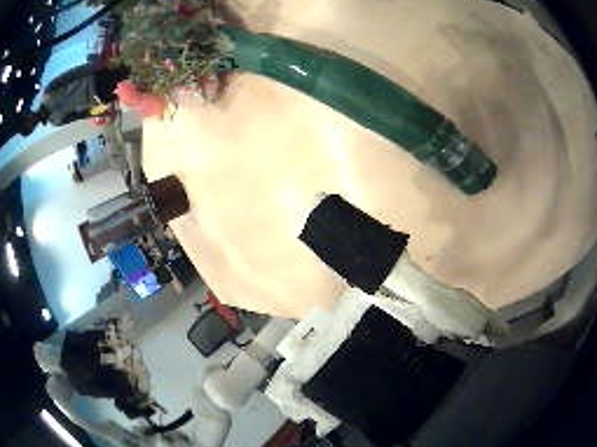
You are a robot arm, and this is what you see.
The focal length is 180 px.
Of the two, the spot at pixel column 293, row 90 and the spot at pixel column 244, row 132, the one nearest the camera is the spot at pixel column 293, row 90.
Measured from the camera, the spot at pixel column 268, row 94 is 163 mm away.
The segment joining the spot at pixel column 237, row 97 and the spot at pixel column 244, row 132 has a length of 48 mm.
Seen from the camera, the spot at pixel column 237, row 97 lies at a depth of 184 mm.
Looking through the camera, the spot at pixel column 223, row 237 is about 381 mm away.
